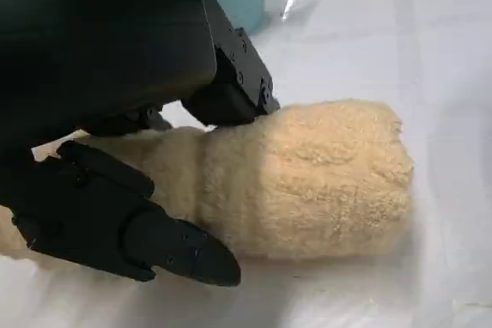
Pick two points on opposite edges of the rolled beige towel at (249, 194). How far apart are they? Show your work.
Physical size: about 5.1 cm
Opposite edges: (242, 125), (256, 256)
Apparent size = sqrt((256 - 242)^2 + (256 - 125)^2) = 132 px
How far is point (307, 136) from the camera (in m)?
0.123
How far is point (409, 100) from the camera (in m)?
0.188
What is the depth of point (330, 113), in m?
0.127
